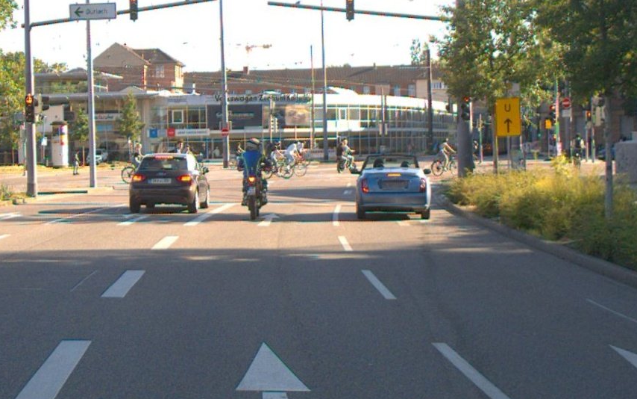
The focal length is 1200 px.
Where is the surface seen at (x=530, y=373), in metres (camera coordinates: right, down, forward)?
(1.48, 1.16, 8.77)

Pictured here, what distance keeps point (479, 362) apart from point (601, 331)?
2090 mm

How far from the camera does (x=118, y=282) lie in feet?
46.7

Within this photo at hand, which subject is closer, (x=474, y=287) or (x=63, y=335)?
(x=63, y=335)

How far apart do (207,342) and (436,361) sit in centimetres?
192

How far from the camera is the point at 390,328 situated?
35.3 ft

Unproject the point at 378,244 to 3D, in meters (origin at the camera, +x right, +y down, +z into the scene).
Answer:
(0.96, 0.70, 19.85)

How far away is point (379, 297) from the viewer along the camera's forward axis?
1322 centimetres

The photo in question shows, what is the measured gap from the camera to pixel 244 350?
9.53 m

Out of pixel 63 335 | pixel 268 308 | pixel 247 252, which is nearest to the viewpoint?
pixel 63 335

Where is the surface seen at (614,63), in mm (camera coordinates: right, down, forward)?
(4430, -1966, 18739)

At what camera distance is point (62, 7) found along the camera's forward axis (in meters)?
37.5

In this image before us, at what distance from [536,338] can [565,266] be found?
6286 millimetres

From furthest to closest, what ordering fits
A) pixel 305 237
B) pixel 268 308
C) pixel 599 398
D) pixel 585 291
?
pixel 305 237 → pixel 585 291 → pixel 268 308 → pixel 599 398

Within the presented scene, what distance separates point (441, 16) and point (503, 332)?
21.8 metres

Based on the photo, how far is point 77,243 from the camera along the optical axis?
19.4 meters

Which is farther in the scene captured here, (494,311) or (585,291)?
(585,291)

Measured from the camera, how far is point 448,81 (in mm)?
30687

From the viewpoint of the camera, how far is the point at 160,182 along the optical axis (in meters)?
29.0

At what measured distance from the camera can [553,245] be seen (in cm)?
1903

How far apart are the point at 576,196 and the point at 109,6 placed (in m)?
19.6

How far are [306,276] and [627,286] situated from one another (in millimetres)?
3778
